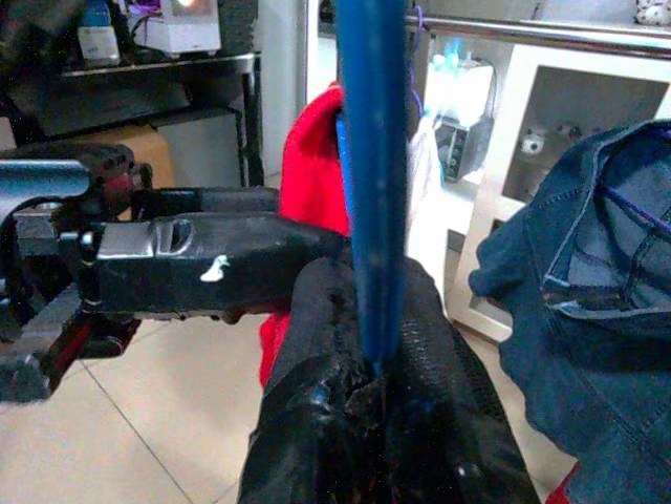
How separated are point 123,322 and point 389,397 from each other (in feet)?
0.293

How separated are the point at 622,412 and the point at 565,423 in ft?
0.252

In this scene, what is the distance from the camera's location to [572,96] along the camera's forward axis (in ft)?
2.609

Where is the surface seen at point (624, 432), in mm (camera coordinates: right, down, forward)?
(287, 183, 423)

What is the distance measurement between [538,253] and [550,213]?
5.4cm

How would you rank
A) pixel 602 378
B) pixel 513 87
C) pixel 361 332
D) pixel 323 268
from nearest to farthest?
pixel 361 332 → pixel 323 268 → pixel 602 378 → pixel 513 87

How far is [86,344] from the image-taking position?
0.110 meters

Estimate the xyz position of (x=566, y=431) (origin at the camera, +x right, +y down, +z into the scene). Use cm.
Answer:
(26.5, 21.0, 48.7)

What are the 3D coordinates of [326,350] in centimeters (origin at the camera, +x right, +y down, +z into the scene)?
(-0.1, 1.5, 6.2)

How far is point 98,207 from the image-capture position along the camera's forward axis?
112 millimetres

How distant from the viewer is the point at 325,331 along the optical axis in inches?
2.55

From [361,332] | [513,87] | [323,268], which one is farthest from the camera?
[513,87]

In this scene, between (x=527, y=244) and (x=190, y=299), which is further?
(x=527, y=244)

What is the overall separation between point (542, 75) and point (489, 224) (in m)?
0.329

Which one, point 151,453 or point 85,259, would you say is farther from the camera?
point 151,453

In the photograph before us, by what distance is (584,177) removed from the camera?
1.423ft

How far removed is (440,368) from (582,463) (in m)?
0.528

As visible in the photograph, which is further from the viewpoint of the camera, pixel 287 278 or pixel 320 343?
pixel 287 278

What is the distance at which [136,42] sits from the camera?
50.26 inches

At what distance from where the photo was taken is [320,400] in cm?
5.6

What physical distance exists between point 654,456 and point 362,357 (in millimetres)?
476

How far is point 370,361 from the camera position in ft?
0.204

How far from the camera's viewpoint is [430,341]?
0.065 metres
